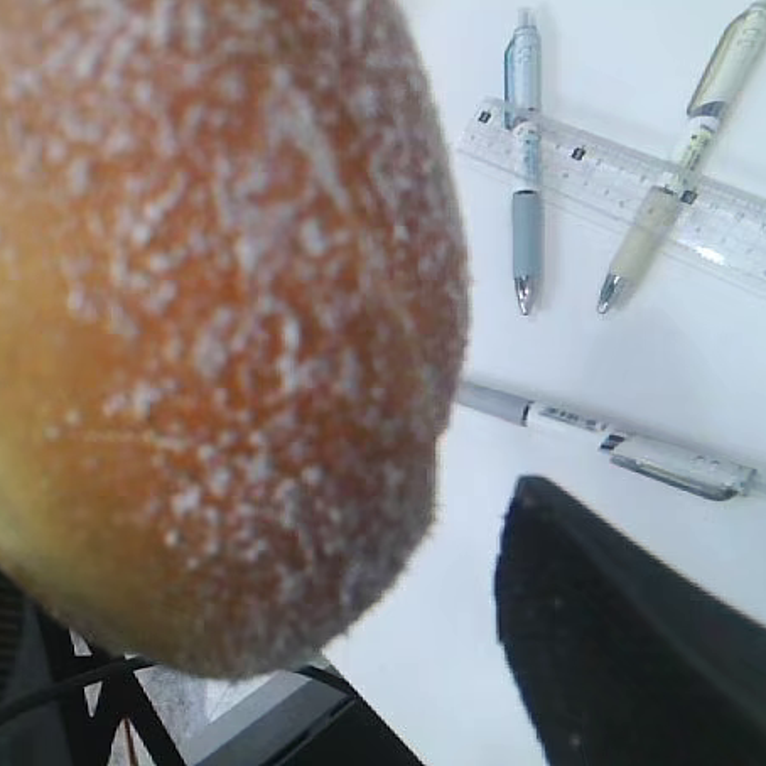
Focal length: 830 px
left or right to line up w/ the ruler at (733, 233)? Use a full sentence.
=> Relative to the end effector, the ruler at (733, 233) falls on the right.
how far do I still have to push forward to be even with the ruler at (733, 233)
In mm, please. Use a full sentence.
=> The gripper's remaining advance to be level with the ruler at (733, 233) is 207 mm.
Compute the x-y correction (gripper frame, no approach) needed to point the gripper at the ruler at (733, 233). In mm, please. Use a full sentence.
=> It's 191 mm right and 28 mm down in the gripper's frame.
